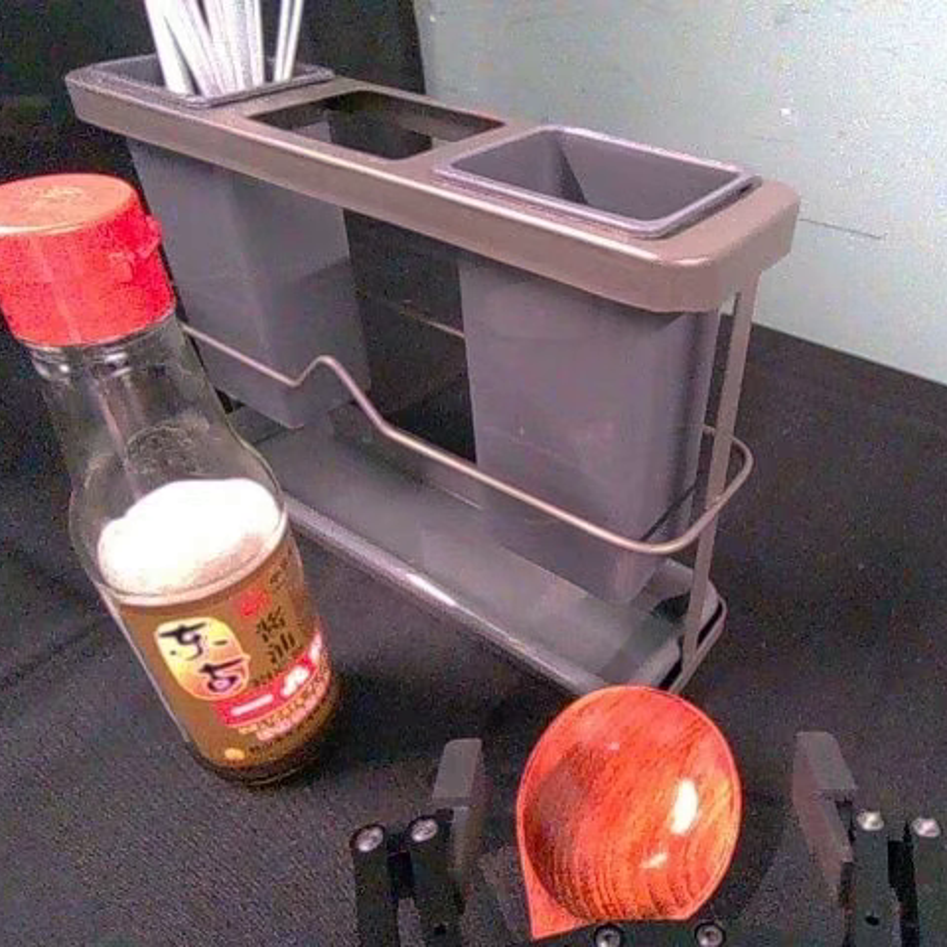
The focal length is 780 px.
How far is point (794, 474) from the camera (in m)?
0.359
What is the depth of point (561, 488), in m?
0.221
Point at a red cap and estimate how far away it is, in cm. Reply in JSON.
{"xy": [64, 245], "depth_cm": 13.4}
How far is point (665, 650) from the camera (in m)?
0.255
